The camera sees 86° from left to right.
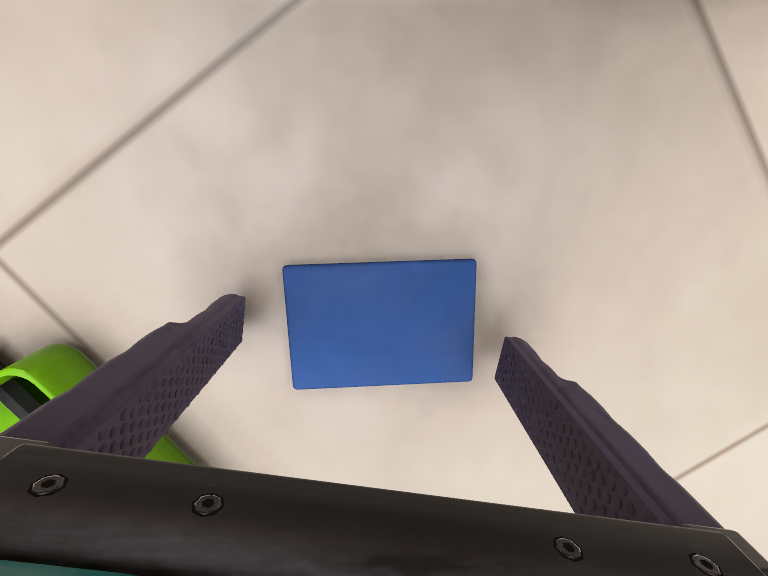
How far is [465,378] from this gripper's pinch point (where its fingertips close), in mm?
60

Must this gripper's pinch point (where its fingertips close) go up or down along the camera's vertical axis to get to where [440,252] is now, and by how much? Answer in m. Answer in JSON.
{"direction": "up", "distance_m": 0.044}

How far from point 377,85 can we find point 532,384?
0.491 ft

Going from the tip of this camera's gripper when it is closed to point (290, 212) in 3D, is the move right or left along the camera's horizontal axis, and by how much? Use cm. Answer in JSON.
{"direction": "left", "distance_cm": 4.1}

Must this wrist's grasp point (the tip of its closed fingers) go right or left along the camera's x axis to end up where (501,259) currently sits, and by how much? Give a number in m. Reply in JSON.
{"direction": "right", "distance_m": 0.067}

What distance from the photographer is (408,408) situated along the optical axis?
0.24 metres

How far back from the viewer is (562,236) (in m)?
0.22

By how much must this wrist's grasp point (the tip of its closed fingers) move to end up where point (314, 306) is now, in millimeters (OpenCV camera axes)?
(-31, -16, 6)

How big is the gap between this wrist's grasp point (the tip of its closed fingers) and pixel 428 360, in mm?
37

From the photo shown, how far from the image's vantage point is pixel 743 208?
0.22 m

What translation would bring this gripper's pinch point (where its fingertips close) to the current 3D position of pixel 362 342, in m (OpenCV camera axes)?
(-0.006, 0.004, 0.013)

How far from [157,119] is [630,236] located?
9.52 inches

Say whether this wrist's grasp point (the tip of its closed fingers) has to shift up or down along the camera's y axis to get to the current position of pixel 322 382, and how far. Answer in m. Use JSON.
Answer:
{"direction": "down", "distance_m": 0.026}

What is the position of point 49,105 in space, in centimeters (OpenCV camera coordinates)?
(-15.2, -8.3, 18.7)

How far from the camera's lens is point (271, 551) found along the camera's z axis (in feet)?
0.19

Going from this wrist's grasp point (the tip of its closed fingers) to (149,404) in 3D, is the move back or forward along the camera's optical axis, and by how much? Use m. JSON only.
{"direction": "back", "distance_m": 0.090}

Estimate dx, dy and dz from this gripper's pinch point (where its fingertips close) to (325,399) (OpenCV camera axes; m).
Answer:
(-0.028, 0.038, 0.026)

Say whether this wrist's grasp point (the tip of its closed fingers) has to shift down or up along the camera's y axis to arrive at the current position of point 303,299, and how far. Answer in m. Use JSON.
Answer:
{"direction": "up", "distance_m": 0.019}

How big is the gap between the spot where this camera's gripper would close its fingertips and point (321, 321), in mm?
30

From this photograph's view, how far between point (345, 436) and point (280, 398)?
4.4 centimetres
